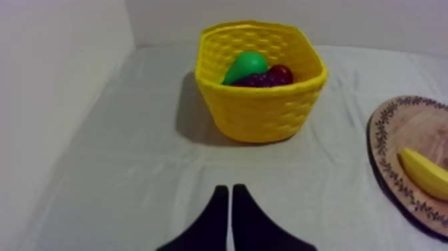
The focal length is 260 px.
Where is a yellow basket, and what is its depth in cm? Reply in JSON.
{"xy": [260, 114], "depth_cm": 33.7}
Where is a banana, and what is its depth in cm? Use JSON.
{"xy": [428, 175], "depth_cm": 27.8}
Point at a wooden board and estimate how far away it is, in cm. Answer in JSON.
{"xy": [408, 123], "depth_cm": 37.9}
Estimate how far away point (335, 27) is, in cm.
60.4
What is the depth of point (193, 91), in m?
0.513
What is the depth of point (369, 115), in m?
0.419
